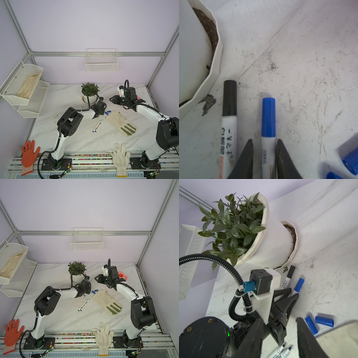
> I need the offset from my fingertips to the green light located at (x=228, y=333) along my own left/right, up/down and forward/back axes. Answer in millimeters.
Head 62 mm to the left, 41 mm down and 16 mm forward.
> Where does the blue connector located at (x=249, y=286) sit laterally compared with the fingertips? Answer in millimeters.
Probably 41 mm to the left.
> What lateral offset separates the white bracket located at (x=271, y=296) from the gripper's fingertips? Answer in millimeters.
Just about 9 mm to the left.
> how far away is the blue connector located at (x=249, y=286) from the camera in this shot
Answer in millimeters.
Roughly 147 mm.
> How far is the white bracket located at (x=271, y=296) in front of your fingers, counting only the gripper's forward direction? Answer in millimeters.
That'd be 69 mm.
